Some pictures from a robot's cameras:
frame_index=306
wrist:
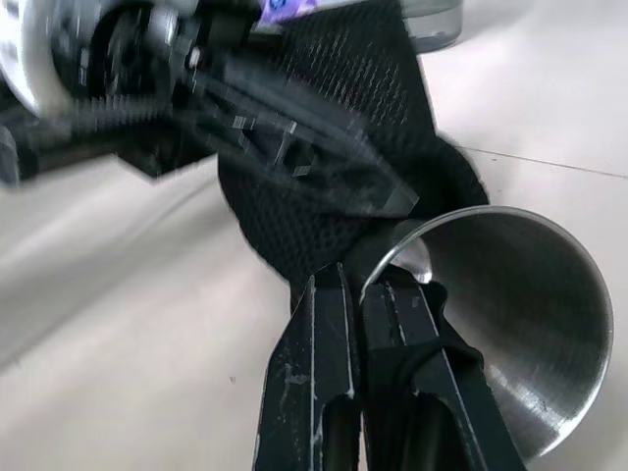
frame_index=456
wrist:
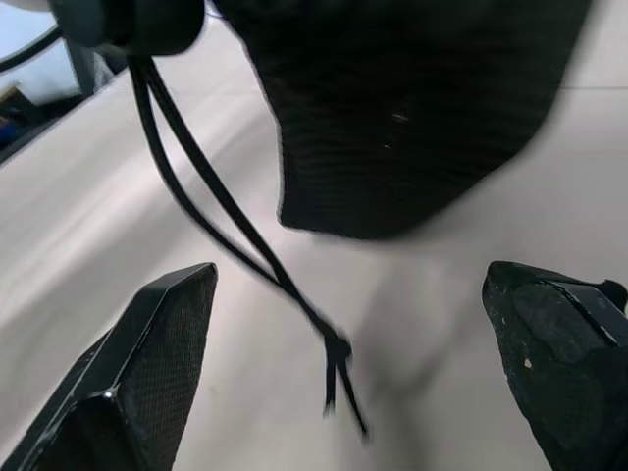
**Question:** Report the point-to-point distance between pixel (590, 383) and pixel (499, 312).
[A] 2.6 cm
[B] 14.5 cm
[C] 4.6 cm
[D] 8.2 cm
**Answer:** A

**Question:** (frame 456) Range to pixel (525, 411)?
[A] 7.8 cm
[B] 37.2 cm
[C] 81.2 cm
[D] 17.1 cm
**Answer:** A

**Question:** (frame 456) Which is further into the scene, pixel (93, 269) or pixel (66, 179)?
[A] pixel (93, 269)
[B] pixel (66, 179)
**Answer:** B

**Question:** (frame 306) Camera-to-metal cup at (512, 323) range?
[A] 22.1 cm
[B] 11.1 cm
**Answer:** B

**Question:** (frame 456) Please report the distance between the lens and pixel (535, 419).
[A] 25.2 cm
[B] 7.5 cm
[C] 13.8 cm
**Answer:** B

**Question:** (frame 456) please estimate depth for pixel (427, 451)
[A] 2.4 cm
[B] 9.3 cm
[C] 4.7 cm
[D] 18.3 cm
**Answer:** B

